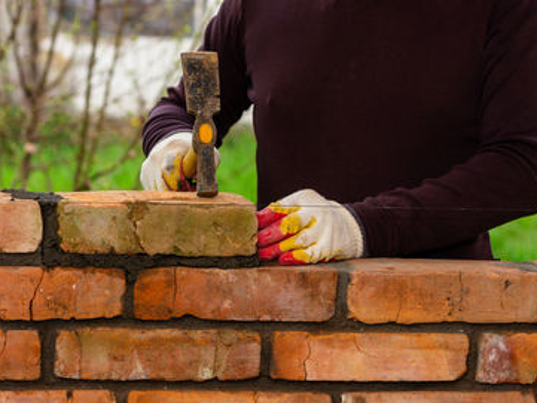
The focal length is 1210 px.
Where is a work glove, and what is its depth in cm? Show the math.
Pixel: (308, 231)
Edges: (259, 228), (362, 234)
Span in the image = √((362 - 259)² + (234 - 228)²) = 103 px
True span ≈ 12.5 cm
Distance from the camera = focal length × true span / span in the image = 1210 × 12.5 / 103 = 146.8 cm
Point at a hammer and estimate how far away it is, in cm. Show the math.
Pixel: (203, 116)
Edges: (200, 52), (206, 197)
Span in the image = √((206 - 200)² + (197 - 52)²) = 145 px
True span ≈ 17.0 cm
Distance from the camera = focal length × true span / span in the image = 1210 × 17.0 / 145 = 141.9 cm
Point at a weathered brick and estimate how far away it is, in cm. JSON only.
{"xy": [17, 293], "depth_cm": 142.5}
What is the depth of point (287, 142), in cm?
182.6
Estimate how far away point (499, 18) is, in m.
1.62
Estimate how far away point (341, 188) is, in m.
1.77
